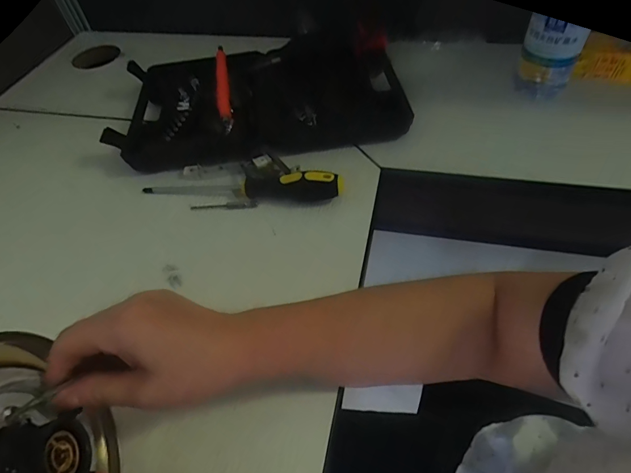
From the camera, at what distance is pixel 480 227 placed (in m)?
0.511

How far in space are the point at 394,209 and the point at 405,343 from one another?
0.840ft

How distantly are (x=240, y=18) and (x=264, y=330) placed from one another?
735 mm

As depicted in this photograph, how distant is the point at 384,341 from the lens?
28.1cm

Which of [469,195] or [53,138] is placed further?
[53,138]

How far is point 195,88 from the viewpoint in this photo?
0.541m

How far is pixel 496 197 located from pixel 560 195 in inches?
2.46

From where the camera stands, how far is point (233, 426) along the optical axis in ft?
0.940

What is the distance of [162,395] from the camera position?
8.68 inches

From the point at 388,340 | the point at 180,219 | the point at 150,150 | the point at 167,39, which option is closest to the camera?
the point at 388,340

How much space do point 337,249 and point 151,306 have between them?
216 millimetres

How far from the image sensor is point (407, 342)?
28.5 centimetres

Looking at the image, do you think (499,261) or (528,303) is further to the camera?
(499,261)

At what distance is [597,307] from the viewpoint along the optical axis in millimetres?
222

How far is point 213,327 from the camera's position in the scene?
247mm

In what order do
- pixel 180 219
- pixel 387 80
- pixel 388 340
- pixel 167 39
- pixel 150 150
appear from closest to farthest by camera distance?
pixel 388 340
pixel 180 219
pixel 150 150
pixel 387 80
pixel 167 39

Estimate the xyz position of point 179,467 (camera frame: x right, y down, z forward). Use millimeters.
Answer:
(-94, 159, 271)

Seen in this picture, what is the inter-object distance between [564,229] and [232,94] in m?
0.455

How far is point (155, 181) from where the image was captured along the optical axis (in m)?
0.454

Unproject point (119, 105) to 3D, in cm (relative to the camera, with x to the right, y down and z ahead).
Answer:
(-27.7, -18.5, 55.6)

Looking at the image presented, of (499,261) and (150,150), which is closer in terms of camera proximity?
(150,150)

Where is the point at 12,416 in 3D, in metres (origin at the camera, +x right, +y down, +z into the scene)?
(-0.165, 0.098, 0.213)

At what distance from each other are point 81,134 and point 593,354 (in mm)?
574
